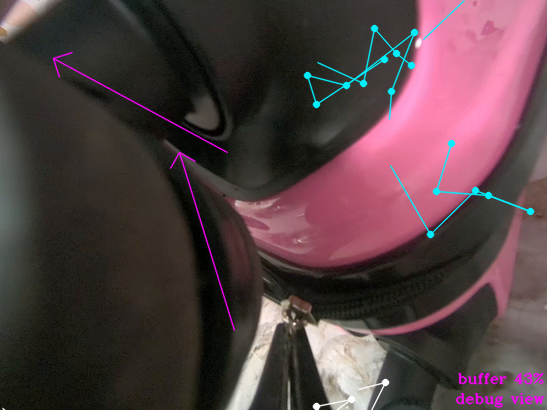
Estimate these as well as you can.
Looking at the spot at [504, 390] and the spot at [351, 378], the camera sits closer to the spot at [504, 390].
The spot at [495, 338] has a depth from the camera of 12.4 centimetres.
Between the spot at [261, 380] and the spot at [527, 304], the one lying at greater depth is the spot at [527, 304].
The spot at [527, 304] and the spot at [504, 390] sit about 4.6 centimetres from each other.
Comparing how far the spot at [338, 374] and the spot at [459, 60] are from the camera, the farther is the spot at [338, 374].
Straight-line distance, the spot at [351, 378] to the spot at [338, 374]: 1.0 centimetres.
